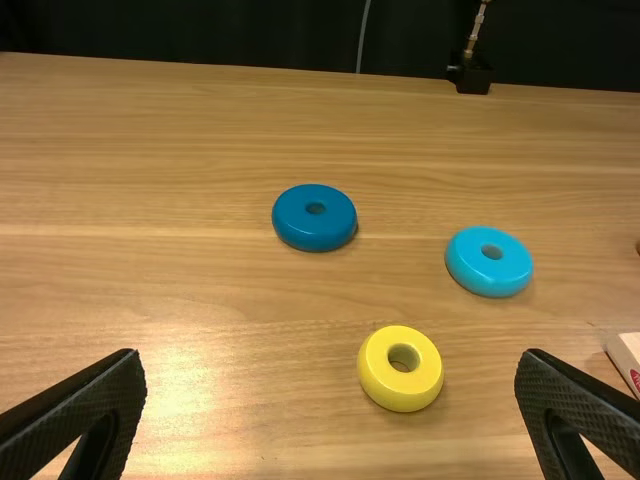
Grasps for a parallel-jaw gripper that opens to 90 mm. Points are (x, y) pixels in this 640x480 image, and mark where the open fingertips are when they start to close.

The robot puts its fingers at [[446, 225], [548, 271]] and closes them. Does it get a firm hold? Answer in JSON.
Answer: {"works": false, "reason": "slips"}

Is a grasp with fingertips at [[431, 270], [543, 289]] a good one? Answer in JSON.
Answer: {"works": true}

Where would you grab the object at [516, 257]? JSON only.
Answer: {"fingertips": [[434, 242], [540, 294]]}

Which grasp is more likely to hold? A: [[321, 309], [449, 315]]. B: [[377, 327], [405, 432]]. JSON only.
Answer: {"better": "B", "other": "misses"}

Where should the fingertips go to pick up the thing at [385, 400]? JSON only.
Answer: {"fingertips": [[342, 346], [455, 404]]}

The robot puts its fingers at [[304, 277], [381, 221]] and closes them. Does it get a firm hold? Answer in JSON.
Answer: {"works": false, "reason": "slips"}

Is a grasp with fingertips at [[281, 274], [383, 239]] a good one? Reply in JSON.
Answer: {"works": false, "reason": "slips"}

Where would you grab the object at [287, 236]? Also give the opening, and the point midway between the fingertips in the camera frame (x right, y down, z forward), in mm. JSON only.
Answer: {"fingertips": [[258, 218], [368, 228]], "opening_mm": 88, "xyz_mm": [-8, -12, 314]}

